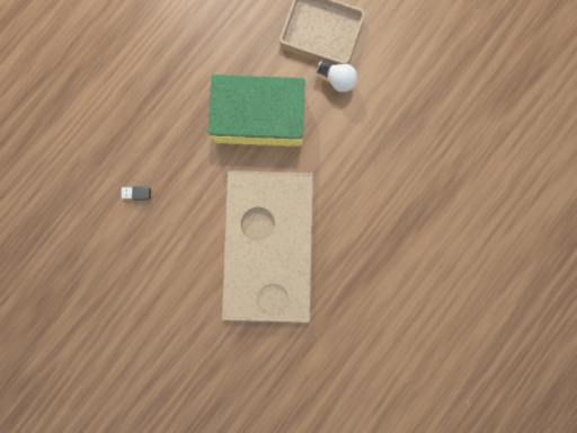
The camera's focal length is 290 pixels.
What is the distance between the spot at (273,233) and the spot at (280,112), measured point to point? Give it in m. roughly 0.128m
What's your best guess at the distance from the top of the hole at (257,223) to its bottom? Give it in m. roughly 0.008m
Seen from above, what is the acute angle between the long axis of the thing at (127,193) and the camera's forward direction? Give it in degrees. roughly 88°
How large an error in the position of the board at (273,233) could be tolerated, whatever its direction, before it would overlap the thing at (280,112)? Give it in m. roughly 0.031m
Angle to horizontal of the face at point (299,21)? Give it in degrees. roughly 0°
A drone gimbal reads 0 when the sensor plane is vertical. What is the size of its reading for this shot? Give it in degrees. roughly 87°
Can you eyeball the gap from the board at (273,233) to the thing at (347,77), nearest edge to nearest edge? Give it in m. roughly 0.096m
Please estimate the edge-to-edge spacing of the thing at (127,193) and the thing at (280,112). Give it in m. roughly 0.089m
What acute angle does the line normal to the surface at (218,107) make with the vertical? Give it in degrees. roughly 0°
